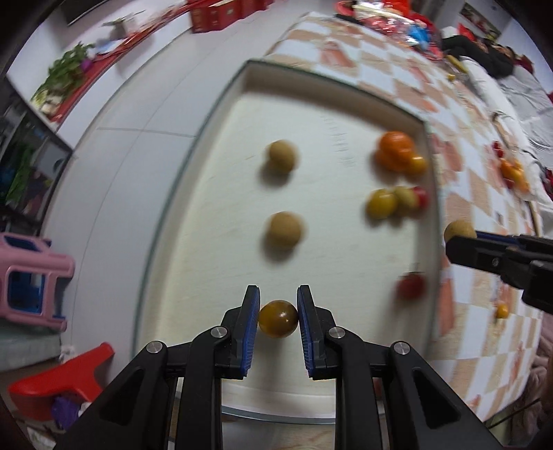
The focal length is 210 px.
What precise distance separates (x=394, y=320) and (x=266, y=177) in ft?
0.532

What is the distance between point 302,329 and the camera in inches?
3.58

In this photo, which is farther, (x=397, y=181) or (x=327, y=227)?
(x=397, y=181)

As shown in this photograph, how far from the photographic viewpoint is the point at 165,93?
884 millimetres

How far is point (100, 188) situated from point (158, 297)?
1006 millimetres

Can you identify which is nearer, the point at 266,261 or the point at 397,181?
the point at 266,261

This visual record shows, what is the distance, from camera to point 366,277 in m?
0.158

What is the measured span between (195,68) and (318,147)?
135.4 centimetres

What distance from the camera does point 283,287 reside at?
0.491 feet

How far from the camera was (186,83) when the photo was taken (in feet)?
2.977

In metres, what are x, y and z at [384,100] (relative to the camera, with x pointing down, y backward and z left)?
(-0.146, -0.174, -0.113)

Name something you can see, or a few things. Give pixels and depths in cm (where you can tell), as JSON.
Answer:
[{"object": "dark yellow tomato", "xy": [278, 319], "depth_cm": 11.1}, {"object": "pale tray", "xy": [214, 270], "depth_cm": 14.8}, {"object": "red stool", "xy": [59, 384]}, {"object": "pink stool", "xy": [31, 277]}]

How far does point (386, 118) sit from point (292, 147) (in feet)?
0.447

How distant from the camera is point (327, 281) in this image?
0.505 feet

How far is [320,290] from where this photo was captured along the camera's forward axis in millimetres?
152

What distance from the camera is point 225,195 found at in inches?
6.33

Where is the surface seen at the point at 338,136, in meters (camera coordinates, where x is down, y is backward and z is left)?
(-0.097, -0.186, -0.059)

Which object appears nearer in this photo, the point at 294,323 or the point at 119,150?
the point at 294,323
